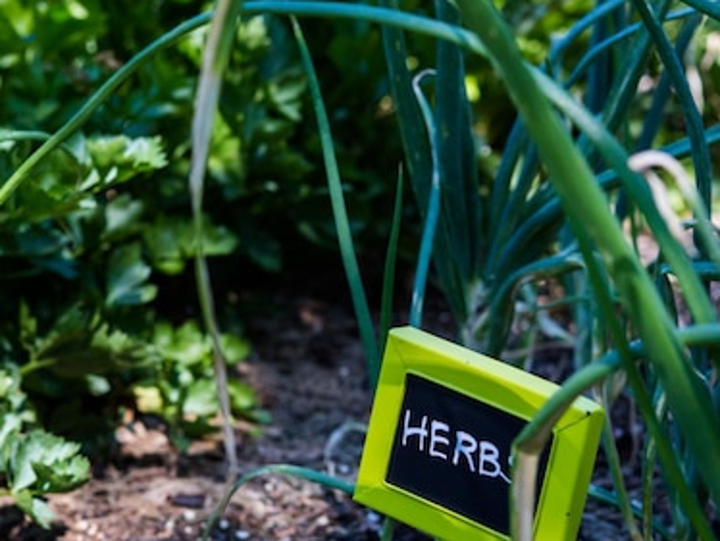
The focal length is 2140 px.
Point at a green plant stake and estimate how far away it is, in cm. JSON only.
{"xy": [470, 470], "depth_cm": 90.1}
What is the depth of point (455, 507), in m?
0.911
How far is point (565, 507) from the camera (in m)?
0.879
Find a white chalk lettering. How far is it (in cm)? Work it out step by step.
Position in the image: (453, 445)
Endpoints: (403, 424), (509, 476)
Apparent size = √((509 - 403)² + (476 - 424)²) = 118 px
True size ≈ 5.0 cm
Depth = focal length · true size / apparent size = 2140 · 5.0 / 118 = 90.7 cm
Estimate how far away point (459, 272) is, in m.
1.169
